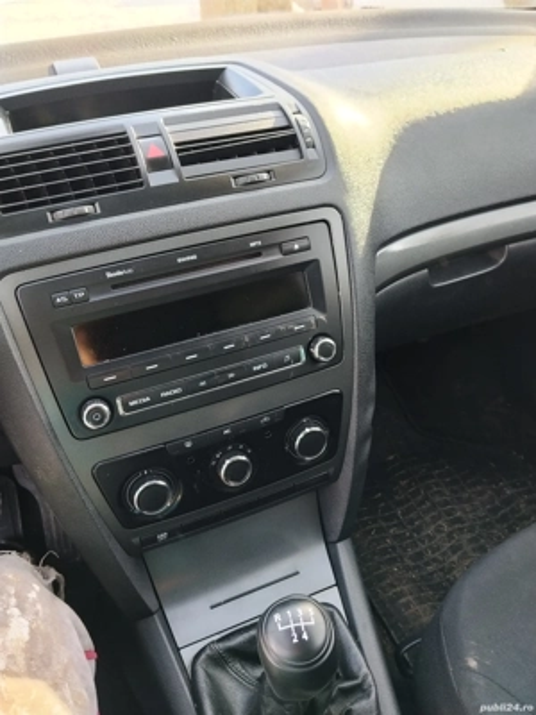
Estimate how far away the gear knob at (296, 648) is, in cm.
44.2
